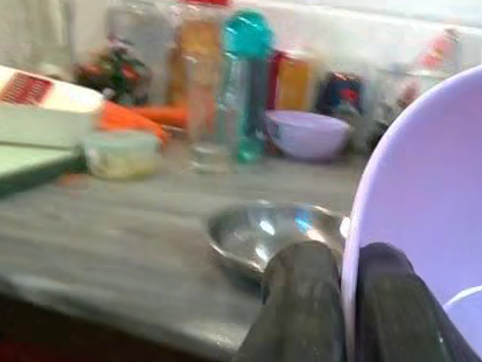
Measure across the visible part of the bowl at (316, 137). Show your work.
True span ≈ 13.3 cm
Edges: (267, 131), (347, 141)
Apparent span = √((347 - 267)² + (141 - 131)²) = 81 px
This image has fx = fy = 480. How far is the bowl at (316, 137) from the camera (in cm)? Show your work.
Distance = focal length × true span / apparent span = 480 × 13.3 / 81 = 78.8 cm
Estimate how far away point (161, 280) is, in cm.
36.9
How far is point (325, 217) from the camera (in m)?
0.456
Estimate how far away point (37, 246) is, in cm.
39.6
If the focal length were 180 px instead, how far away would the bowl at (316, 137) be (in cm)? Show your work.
Distance = focal length × true span / apparent span = 180 × 13.3 / 81 = 29.6 cm
